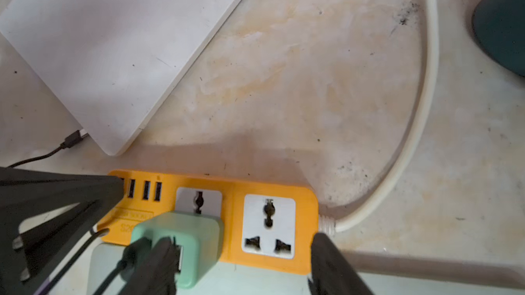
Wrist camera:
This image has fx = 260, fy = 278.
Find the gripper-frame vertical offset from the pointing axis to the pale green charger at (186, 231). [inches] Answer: Down 1.1 inches
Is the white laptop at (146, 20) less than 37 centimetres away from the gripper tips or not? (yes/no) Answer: Yes
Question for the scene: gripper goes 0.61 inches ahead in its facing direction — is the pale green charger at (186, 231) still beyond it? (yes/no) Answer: Yes
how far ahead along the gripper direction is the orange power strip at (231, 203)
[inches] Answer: About 2.8 inches
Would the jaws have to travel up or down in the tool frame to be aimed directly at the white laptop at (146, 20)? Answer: Up
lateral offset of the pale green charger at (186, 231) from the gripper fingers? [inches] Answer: Left 1.1 inches
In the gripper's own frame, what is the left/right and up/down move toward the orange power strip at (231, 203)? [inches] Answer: Left 0.2 inches; down 1.8 inches
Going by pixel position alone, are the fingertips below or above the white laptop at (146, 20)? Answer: Below
